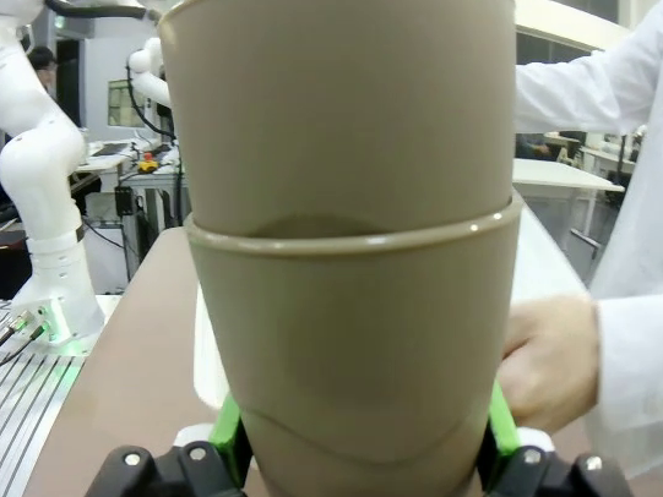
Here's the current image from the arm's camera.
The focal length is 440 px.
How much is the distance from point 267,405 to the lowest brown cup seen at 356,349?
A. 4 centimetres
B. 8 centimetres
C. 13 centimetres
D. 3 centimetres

D

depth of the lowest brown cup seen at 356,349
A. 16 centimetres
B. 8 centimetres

B

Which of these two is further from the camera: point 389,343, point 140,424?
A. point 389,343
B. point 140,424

B

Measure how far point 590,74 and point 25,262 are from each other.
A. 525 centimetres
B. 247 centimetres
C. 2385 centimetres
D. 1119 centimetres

B

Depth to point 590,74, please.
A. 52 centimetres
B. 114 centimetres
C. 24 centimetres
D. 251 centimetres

A

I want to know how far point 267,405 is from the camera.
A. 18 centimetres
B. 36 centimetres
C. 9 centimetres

C

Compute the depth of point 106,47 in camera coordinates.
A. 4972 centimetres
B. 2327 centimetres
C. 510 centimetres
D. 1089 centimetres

C

